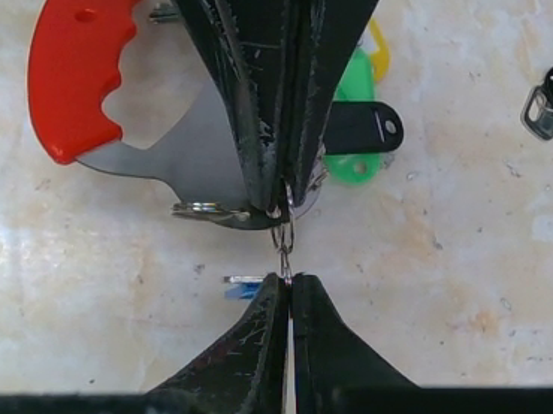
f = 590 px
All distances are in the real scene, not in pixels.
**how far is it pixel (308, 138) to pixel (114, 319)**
approx. 11.6 cm

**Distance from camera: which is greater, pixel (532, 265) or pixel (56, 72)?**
pixel (532, 265)

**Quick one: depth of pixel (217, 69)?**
approx. 12.9 cm

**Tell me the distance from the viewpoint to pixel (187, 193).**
approx. 16.6 cm

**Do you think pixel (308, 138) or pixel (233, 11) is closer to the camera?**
pixel (233, 11)

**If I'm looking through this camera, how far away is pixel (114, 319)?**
approx. 21.1 cm

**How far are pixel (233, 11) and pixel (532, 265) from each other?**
approx. 21.0 cm

